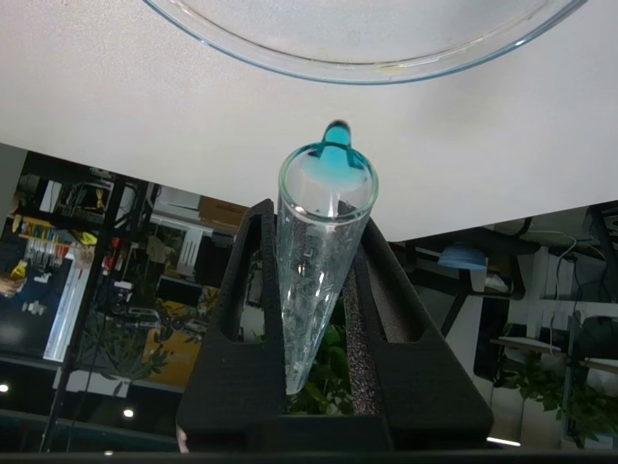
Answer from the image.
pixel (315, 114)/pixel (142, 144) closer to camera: pixel (315, 114)
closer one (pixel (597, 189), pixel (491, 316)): pixel (597, 189)
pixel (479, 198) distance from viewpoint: 29.1 cm
